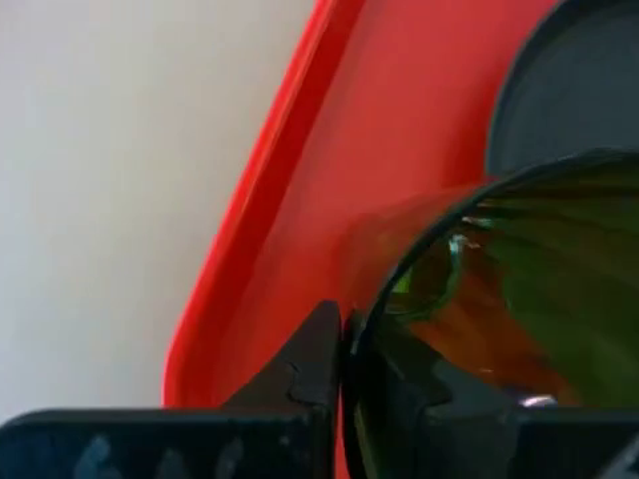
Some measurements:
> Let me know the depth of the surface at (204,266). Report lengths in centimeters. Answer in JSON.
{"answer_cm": 20.5}
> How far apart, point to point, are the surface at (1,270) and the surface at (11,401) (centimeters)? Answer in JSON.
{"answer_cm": 7.1}
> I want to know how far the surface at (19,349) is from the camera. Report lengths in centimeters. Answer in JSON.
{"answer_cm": 22.5}
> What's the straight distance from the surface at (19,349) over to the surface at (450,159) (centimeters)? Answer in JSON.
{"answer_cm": 24.7}
